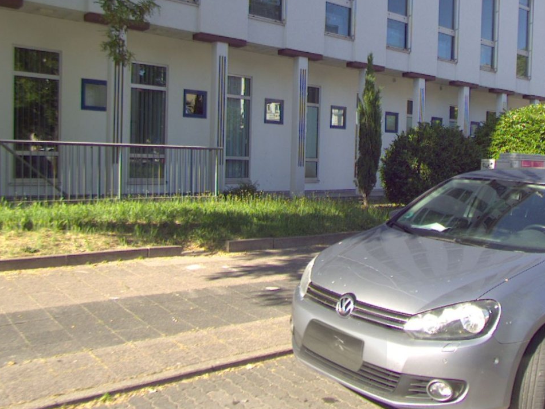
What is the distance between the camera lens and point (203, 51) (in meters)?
14.0

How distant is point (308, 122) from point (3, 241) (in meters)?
10.5

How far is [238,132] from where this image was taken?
1500 cm

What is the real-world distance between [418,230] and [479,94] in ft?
61.0

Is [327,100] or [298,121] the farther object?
[327,100]

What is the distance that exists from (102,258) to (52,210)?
92.3 inches

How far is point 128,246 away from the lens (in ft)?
24.0

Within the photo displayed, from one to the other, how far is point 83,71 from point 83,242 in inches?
246

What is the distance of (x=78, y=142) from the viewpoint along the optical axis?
1238 centimetres

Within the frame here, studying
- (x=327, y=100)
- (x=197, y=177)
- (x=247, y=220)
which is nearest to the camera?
(x=247, y=220)

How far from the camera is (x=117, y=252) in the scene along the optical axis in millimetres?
7212

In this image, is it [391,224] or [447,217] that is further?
[447,217]

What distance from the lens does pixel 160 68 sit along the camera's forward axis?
13617mm

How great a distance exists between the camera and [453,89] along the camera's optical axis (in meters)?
20.0

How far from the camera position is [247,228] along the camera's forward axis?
8.74m

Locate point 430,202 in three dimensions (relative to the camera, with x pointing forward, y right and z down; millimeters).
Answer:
(4748, 1341, -18)

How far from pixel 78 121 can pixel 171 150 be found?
2183mm

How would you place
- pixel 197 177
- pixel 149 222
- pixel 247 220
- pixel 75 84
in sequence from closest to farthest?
pixel 149 222 < pixel 247 220 < pixel 75 84 < pixel 197 177

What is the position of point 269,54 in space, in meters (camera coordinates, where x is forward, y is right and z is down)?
(15.18, -0.06, -3.90)

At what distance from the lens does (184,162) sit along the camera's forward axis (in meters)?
14.0

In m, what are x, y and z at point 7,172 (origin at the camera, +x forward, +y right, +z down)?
(11.69, -5.21, -0.62)

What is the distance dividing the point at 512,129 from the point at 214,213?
1184 cm

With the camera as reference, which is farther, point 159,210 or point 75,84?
point 75,84
